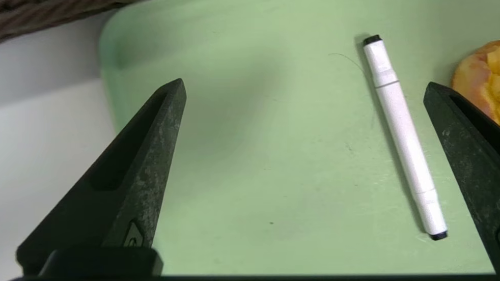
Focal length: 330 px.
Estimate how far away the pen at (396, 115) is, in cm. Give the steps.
True size ≈ 15.3 cm
Edges: (370, 37), (439, 239)
Apparent size = √((439 - 370)² + (239 - 37)²) = 213 px
Distance = focal length · true size / apparent size = 330 · 15.3 / 213 = 23.7 cm
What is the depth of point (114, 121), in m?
0.241
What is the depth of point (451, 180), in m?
0.247
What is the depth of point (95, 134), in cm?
24.7
